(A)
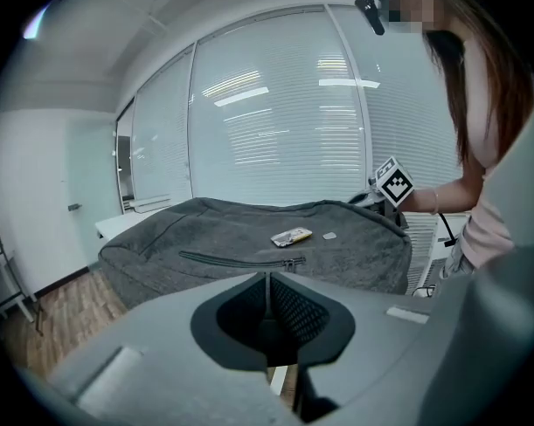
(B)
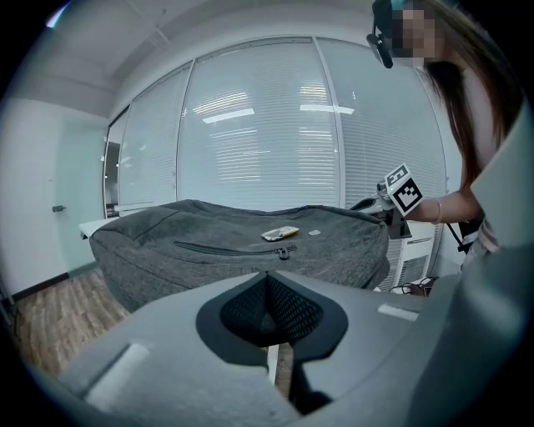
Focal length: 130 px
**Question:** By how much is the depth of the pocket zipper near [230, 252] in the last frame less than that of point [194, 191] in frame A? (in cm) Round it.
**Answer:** 74 cm

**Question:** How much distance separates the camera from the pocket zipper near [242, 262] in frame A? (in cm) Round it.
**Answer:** 17 cm

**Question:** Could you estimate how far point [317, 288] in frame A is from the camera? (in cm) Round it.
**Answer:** 7 cm

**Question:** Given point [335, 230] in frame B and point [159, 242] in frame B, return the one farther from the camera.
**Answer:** Point [335, 230] in frame B

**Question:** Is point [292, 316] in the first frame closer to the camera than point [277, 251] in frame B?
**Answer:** Yes

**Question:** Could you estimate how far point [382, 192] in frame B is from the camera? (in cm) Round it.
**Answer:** 22 cm

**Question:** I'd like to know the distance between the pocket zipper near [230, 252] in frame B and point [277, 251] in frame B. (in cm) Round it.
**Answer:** 6 cm

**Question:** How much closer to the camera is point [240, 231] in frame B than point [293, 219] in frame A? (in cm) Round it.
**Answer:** 7 cm

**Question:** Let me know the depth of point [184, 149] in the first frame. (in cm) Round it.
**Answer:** 82 cm

